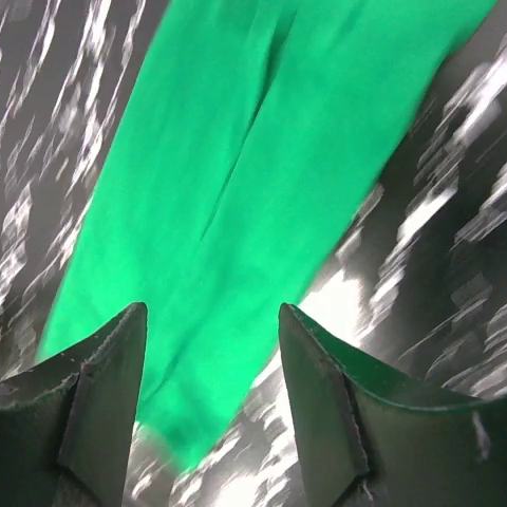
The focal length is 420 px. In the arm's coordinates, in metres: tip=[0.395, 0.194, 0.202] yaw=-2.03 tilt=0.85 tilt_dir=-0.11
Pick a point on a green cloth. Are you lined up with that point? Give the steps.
Green cloth: pixel (271, 108)
Going straight down, the gripper lands at: (301, 263)
Offset right in the image: about -0.021 m
Offset up in the image: about 0.117 m
Image right, in the arm's axes = (cos(yaw), sin(yaw)) = (cos(-2.03), sin(-2.03)) = (-0.443, -0.896)
Image up, in the arm's axes = (-sin(yaw), cos(yaw)) = (0.896, -0.443)
Move = offset right * image right + offset up * image up = -0.021 * (-0.443, -0.896) + 0.117 * (0.896, -0.443) = (0.114, -0.033) m
Goal = tip + move = (0.395, 0.194) + (0.114, -0.033) = (0.509, 0.161) m
Distance to move = sqrt(0.114^2 + (-0.033)^2) = 0.119 m
Lined up (within 0.02 m)? 0.119 >= 0.02, so no
